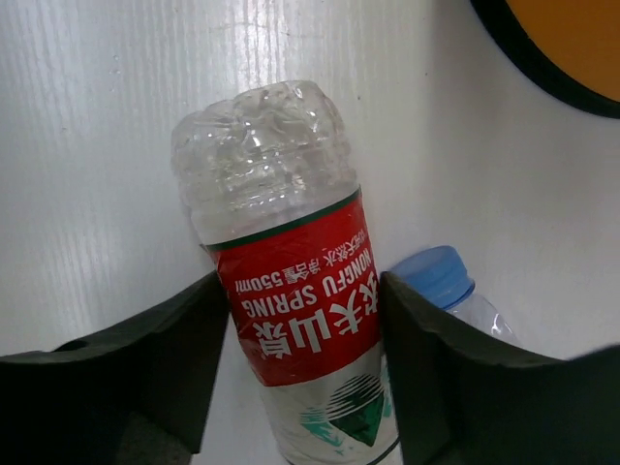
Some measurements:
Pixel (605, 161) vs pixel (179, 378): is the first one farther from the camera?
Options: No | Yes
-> Yes
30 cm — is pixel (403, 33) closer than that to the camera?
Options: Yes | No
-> Yes
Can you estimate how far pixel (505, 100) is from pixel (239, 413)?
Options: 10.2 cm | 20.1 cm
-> 20.1 cm
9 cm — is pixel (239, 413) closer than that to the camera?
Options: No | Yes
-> No
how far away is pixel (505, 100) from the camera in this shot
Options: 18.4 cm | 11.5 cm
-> 18.4 cm
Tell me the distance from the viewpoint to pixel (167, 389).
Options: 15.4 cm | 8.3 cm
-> 8.3 cm
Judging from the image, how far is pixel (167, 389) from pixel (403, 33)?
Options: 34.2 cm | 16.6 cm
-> 16.6 cm
